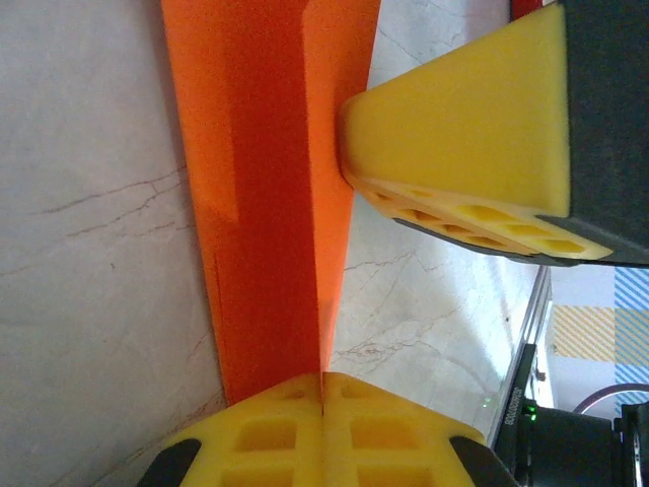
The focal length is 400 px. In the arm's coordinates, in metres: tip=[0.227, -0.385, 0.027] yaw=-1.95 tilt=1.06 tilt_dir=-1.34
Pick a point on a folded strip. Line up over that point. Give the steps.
Folded strip: pixel (269, 202)
Going straight down, the gripper lands at: (286, 388)
Gap right in the image ≈ -0.018 m
Gap up in the image ≈ 0.043 m
Image right, in the arm's axes = (cos(yaw), sin(yaw)) = (cos(-1.95), sin(-1.95)) = (-0.370, -0.929)
Image up, in the arm's axes = (-sin(yaw), cos(yaw)) = (0.929, -0.370)
Move = gap right × image right + gap up × image up = -0.018 × (-0.370, -0.929) + 0.043 × (0.929, -0.370) = (0.047, 0.001) m
Target = tip + move = (0.227, -0.385) + (0.047, 0.001) = (0.274, -0.384) m
Length of the move = √(0.047² + 0.001²) = 0.047 m
Lined up already (within 0.02 m)? 0.047 ≥ 0.02, so no
